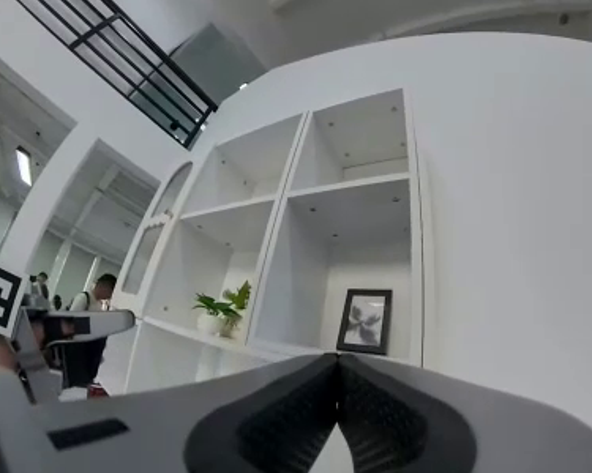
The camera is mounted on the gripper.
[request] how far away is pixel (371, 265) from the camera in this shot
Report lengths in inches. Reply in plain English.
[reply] In this image, the depth of pixel (371, 265) is roughly 22.9 in.
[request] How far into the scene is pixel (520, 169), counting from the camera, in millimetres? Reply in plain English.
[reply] The estimated depth of pixel (520, 169) from the camera is 452 mm.
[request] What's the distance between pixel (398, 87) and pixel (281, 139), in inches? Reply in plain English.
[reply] Measured in 3D, the distance from pixel (398, 87) to pixel (281, 139) is 15.8 in.
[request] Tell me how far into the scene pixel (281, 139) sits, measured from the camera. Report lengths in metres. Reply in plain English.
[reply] The range from the camera to pixel (281, 139) is 0.767 m.
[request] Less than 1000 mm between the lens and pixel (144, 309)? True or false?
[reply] true
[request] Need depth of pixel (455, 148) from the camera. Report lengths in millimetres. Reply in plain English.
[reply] From the lens, pixel (455, 148) is about 602 mm away.
